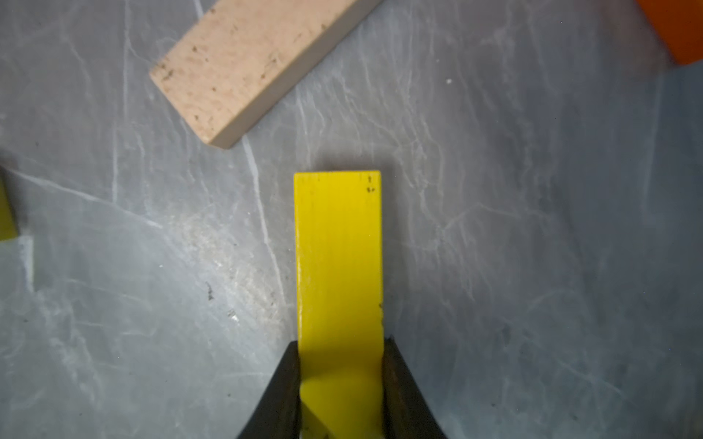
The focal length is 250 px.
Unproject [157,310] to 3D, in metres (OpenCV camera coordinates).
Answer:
(-0.080, 0.038, 0.106)

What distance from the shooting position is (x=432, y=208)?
100mm

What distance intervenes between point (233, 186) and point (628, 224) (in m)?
0.162

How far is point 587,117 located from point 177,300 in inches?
7.12

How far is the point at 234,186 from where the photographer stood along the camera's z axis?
0.100 metres

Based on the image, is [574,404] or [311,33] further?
[574,404]

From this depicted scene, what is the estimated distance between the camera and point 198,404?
110mm

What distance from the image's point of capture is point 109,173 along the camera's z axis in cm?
10.1

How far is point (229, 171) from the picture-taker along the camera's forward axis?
100 millimetres

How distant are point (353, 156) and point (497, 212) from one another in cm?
6.2

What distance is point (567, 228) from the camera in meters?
0.100

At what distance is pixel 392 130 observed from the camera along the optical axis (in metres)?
0.098

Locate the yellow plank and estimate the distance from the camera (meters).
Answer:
(338, 248), 0.081 meters

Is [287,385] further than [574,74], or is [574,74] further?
[574,74]

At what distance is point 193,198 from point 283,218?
0.124ft

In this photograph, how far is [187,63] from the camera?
3.31 inches

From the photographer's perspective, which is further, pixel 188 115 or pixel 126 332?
pixel 126 332

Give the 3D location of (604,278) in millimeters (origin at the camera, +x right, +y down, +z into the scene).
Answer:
(108, 25, 102)
